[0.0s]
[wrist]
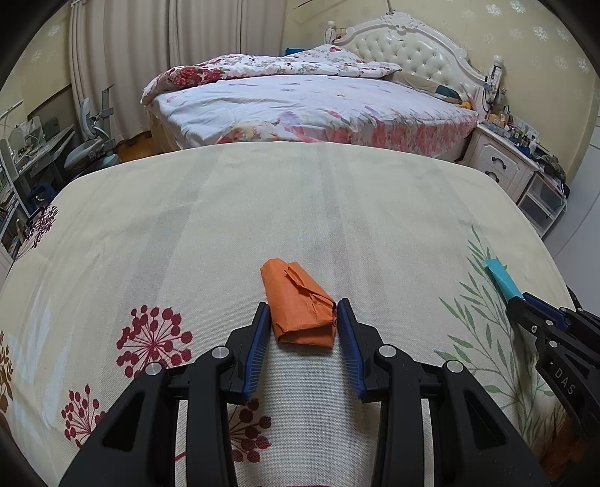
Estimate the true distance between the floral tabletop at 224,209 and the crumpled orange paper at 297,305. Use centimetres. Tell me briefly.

Roughly 11.2 cm.

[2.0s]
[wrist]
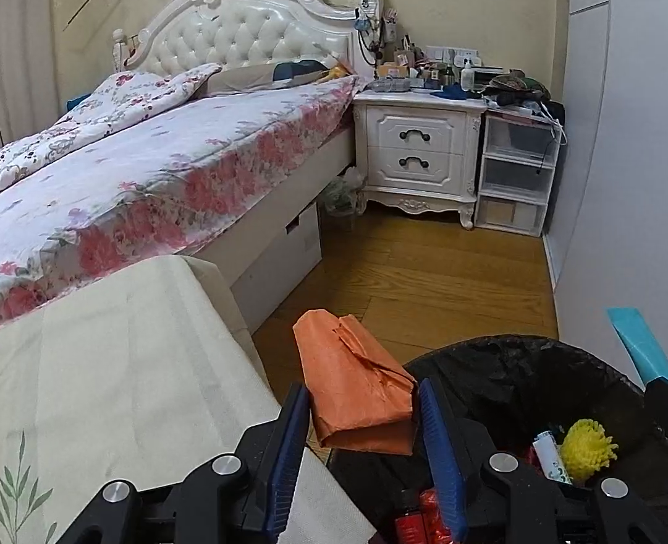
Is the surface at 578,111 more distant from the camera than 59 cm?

Yes.

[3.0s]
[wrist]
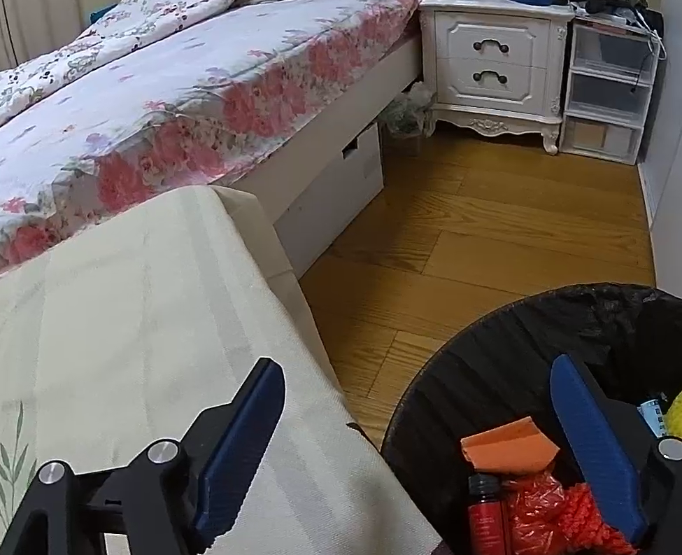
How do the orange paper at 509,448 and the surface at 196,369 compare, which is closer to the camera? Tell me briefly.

The closer one is the surface at 196,369.

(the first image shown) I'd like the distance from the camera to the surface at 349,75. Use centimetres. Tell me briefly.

Maybe 111.2 cm.

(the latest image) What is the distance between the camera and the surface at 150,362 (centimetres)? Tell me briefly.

The camera is 19.5 cm from the surface at 150,362.

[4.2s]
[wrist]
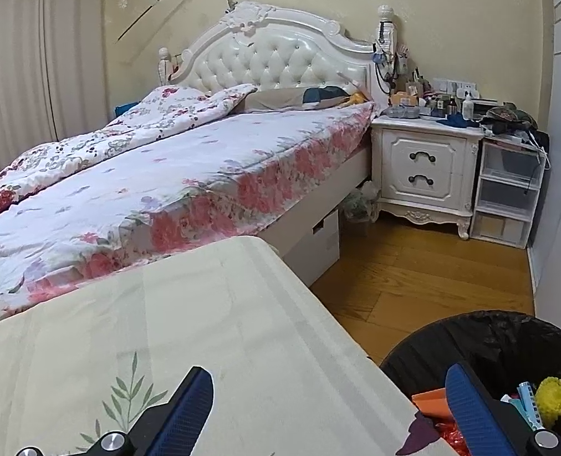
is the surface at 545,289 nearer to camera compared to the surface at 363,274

Yes.

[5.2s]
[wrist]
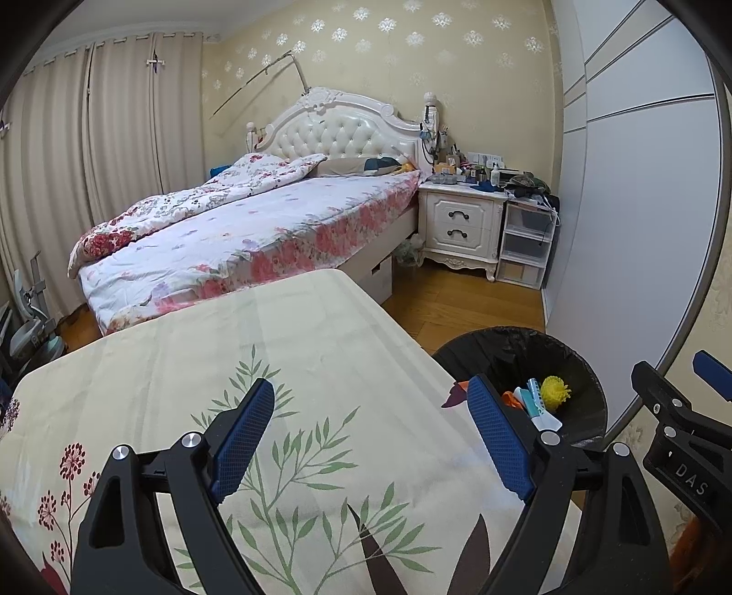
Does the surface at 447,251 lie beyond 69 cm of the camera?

Yes.

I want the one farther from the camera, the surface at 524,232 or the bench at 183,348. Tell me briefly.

The surface at 524,232 is farther.

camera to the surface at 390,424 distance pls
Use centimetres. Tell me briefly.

That's 21.6 cm.

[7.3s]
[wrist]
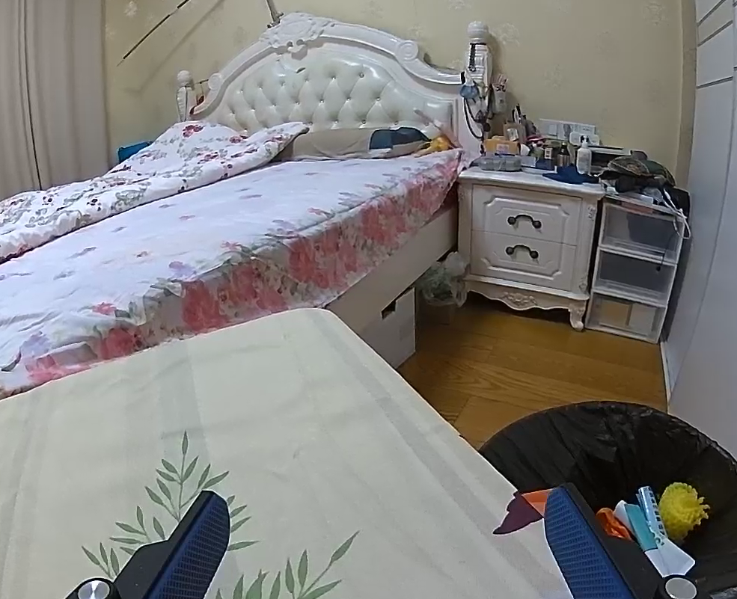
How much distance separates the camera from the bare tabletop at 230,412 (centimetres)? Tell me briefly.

Around 31.6 cm.

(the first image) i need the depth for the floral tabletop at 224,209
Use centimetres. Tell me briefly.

The camera is 18.2 cm from the floral tabletop at 224,209.

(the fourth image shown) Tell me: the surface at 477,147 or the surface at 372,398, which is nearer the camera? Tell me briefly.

That's the surface at 372,398.

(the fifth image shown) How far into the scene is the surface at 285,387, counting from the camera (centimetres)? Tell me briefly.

It's 25.4 cm away.

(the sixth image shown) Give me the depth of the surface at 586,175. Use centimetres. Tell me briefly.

Around 151.1 cm.

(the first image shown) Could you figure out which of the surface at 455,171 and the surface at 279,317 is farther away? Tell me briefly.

The surface at 455,171 is farther.

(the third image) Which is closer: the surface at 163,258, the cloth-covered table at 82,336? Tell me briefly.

The cloth-covered table at 82,336 is nearer.

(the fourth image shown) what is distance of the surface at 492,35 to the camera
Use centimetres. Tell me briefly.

138.5 cm, roughly.

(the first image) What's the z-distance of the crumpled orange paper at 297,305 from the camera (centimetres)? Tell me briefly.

11.3 cm, roughly.

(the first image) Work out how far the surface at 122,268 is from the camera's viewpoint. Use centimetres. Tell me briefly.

I'd say 13.7 cm.

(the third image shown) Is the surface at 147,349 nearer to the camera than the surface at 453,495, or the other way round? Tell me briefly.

The surface at 147,349.

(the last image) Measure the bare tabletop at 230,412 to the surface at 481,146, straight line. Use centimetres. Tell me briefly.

Around 182.9 cm, point to point.

